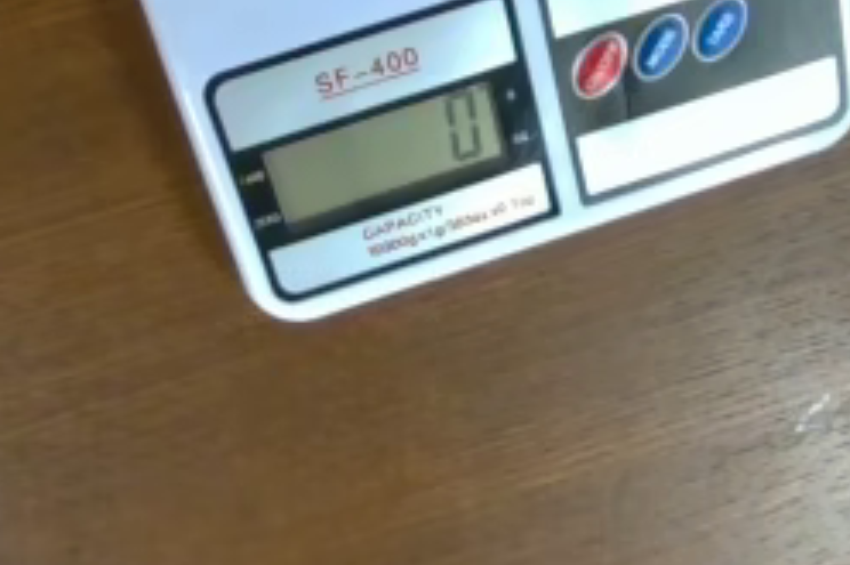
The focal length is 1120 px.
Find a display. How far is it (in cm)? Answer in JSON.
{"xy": [430, 138], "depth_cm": 24.6}
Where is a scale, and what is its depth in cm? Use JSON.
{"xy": [498, 1], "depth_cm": 23.8}
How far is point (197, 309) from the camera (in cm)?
26.7
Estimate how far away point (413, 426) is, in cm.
28.6
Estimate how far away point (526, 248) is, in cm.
27.8
